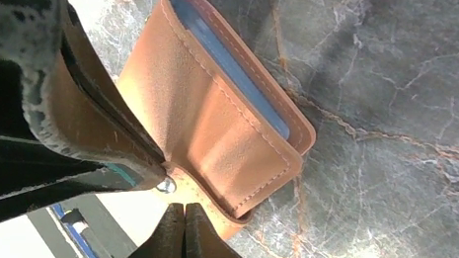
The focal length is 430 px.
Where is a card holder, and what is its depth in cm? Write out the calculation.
Location: (217, 111)
Edge pixels: (139, 37), (269, 195)
Apparent size = √((269 - 139)² + (195 - 37)²) = 205 px
True size ≈ 7.4 cm
Depth = focal length · true size / apparent size = 430 · 7.4 / 205 = 15.5 cm
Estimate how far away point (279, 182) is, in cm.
13.8
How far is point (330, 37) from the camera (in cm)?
12.5
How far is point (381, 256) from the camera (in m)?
0.138
